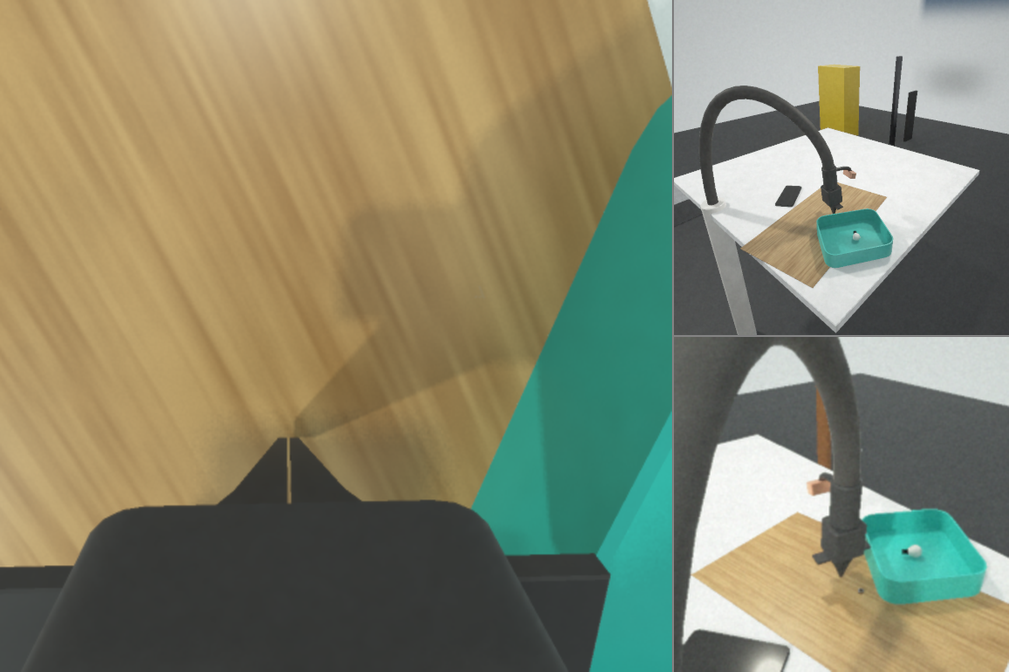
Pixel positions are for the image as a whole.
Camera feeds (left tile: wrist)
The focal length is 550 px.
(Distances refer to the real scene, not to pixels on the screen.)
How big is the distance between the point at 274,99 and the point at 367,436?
0.302 feet

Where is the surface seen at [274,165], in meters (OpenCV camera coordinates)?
(-0.015, -0.042, 0.136)

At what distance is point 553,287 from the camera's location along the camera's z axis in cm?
15.1

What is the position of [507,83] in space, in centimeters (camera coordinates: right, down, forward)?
(4.1, -6.1, 13.7)

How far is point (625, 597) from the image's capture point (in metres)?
0.17

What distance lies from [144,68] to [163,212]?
3.4 cm

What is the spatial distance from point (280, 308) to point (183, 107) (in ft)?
0.18

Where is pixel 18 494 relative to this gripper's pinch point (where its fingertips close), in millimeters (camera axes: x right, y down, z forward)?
(-78, 16, 0)

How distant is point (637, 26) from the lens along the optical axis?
0.449 ft

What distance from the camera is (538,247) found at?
0.15 metres

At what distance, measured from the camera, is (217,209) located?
0.451 feet

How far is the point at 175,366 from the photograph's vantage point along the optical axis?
14.7cm

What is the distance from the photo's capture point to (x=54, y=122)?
0.13 metres

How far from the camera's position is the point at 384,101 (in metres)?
0.14

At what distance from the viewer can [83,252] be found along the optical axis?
0.449 feet

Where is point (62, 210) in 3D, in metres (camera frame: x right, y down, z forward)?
(-0.069, -0.032, 0.134)

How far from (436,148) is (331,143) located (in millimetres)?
26

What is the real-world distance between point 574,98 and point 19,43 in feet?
0.44
